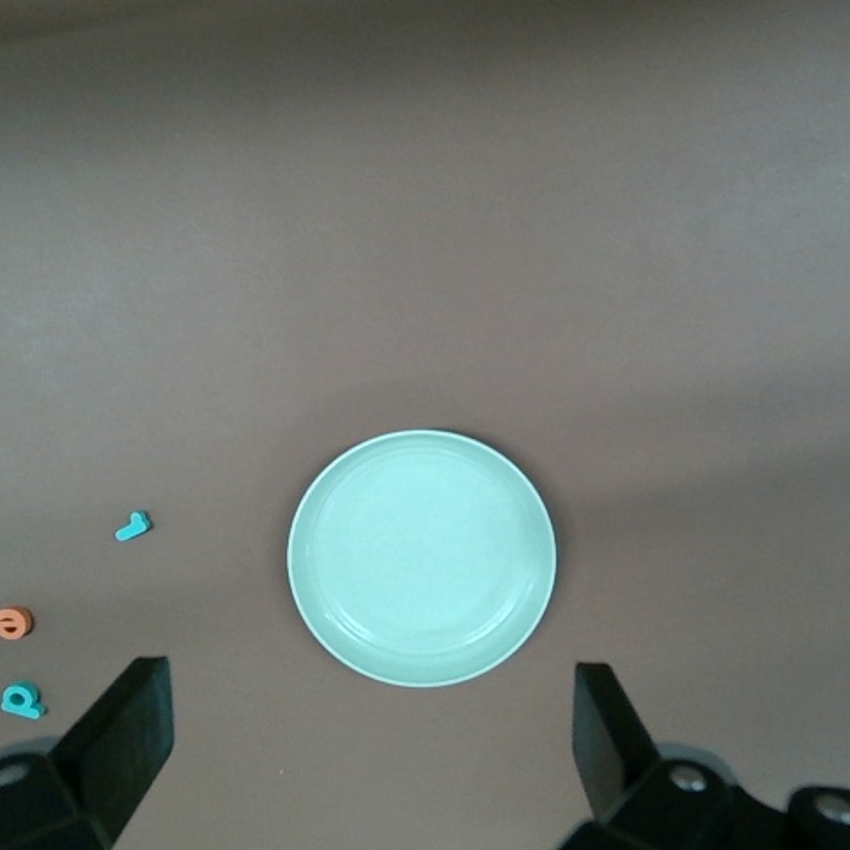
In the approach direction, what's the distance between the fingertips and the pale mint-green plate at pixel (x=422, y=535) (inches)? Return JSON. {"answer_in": 14.0}
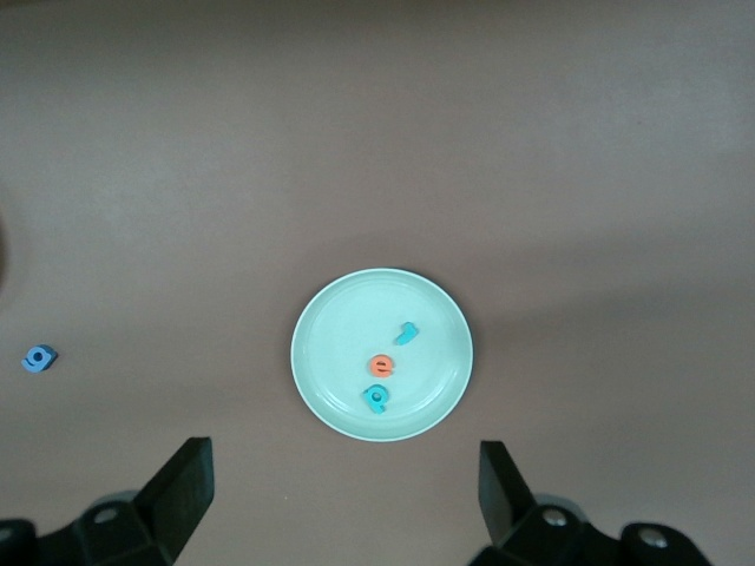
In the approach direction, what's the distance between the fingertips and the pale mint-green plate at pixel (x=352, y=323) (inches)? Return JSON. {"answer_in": 13.6}
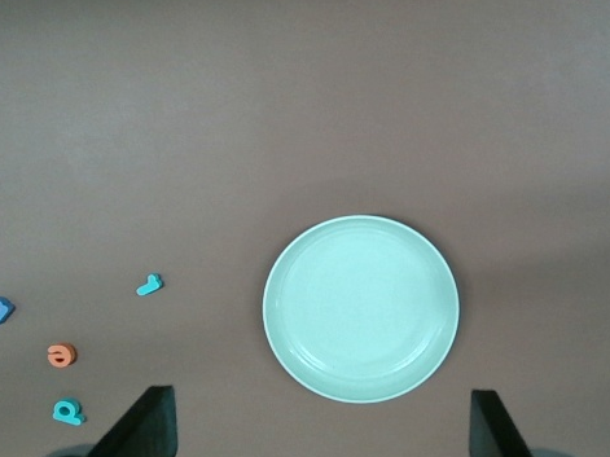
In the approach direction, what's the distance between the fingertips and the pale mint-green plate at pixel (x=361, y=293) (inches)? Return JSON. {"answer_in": 14.0}
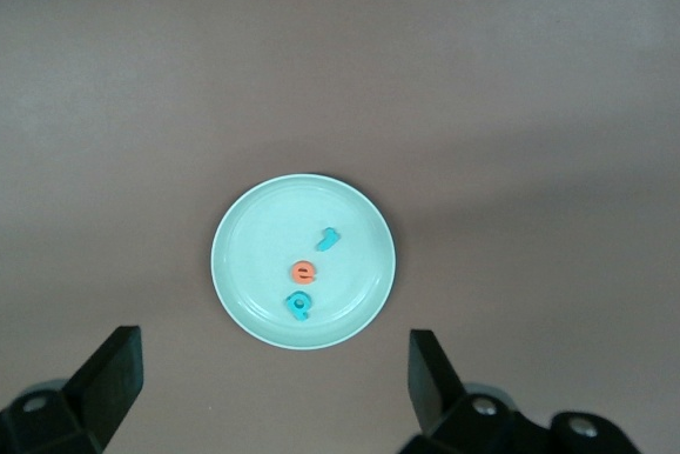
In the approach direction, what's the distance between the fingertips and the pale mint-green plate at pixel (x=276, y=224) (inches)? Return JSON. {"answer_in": 13.2}
